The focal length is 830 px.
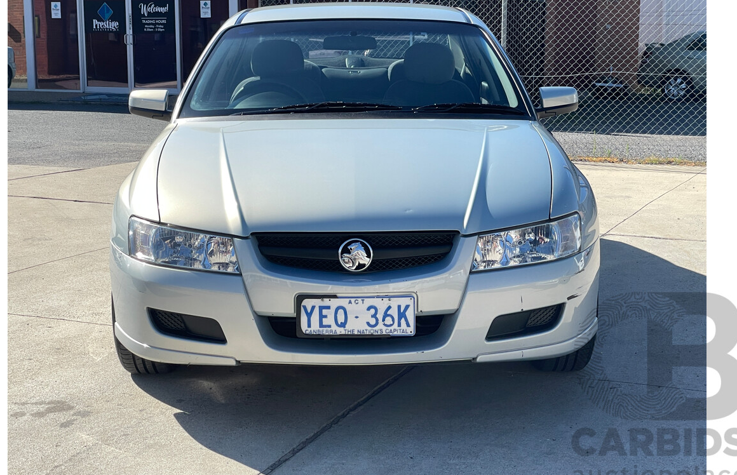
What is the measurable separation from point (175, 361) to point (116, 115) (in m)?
12.9

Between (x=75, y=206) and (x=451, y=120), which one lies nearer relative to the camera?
(x=451, y=120)

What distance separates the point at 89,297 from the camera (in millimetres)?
4455

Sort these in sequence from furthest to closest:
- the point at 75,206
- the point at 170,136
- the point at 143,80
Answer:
the point at 143,80
the point at 75,206
the point at 170,136

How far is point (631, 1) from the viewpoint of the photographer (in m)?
19.2

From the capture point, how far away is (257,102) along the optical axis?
3.87 metres

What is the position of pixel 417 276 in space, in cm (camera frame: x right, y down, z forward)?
(16, 13, 270)

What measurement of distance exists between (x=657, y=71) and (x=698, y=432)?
15084 millimetres

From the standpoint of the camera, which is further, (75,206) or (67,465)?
(75,206)

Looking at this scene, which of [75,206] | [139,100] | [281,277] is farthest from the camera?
[75,206]

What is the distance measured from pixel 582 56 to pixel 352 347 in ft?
51.4

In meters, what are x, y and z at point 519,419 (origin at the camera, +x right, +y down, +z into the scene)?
(0.56, 0.67, 3.08)

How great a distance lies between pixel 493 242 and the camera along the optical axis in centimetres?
278

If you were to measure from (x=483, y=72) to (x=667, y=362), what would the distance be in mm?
1640

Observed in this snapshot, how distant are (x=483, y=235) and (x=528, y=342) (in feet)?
1.37

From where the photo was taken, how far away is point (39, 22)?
1894 centimetres

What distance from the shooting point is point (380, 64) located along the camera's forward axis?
4249mm

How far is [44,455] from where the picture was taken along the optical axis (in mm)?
2775

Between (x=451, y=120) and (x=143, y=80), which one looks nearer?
(x=451, y=120)

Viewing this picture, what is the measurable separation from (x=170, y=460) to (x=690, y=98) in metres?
15.6

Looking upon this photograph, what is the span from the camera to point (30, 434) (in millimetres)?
2928

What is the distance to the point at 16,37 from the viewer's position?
1926 centimetres

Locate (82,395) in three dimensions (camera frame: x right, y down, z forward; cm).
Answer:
(-113, 62, 326)
